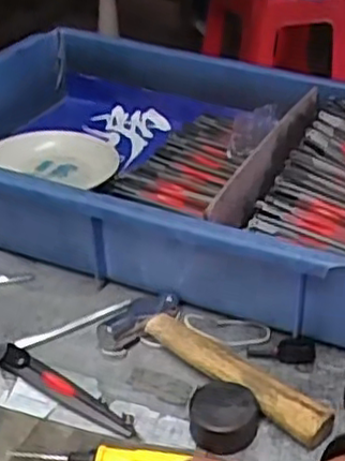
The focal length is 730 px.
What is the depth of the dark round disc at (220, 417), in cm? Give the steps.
Edge pixels: (223, 381), (223, 455)
Actual size ≈ 4.2 cm
Size in the image = 455 - 381 = 74 px
Depth = focal length * actual size / size in the image = 730 * 4.2 / 74 = 41.4 cm
